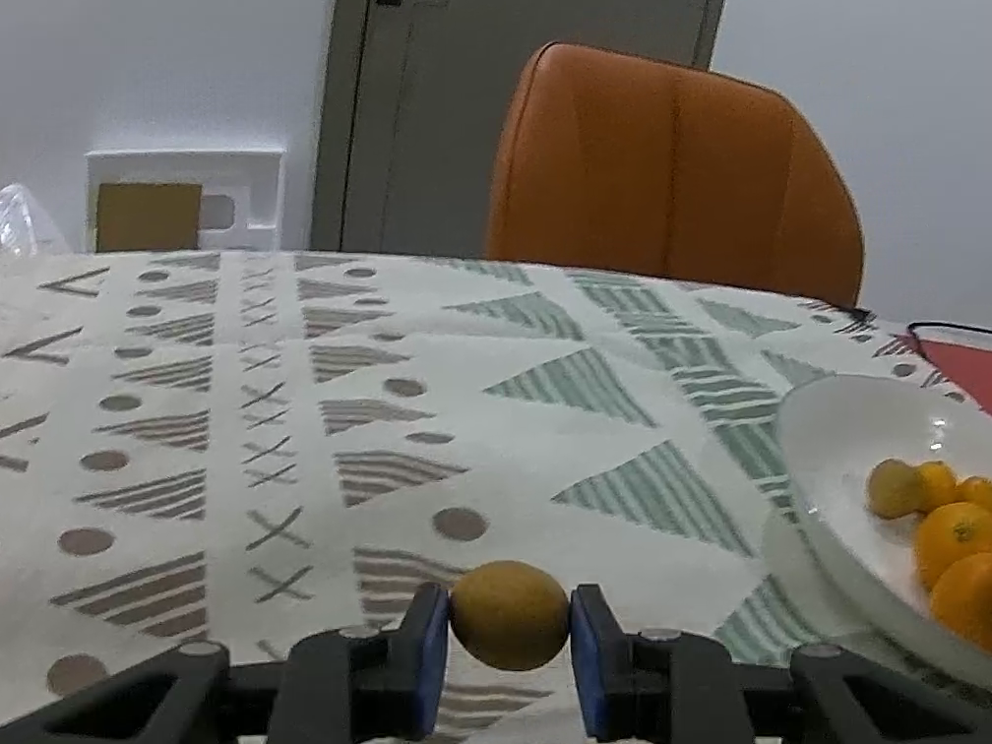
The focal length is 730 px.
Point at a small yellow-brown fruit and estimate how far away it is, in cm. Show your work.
Location: (511, 607)
Edge pixels: (509, 561), (509, 670)
Size in the image = 670 - 561 = 109 px
Real size ≈ 2.1 cm
Distance = focal length · real size / size in the image = 730 · 2.1 / 109 = 14.1 cm
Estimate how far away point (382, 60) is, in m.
1.445
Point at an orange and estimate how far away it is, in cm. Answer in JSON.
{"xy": [954, 532], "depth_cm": 24.3}
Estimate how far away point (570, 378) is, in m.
0.356
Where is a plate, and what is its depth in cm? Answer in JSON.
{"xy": [839, 425], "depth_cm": 31.7}
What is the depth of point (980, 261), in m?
0.922
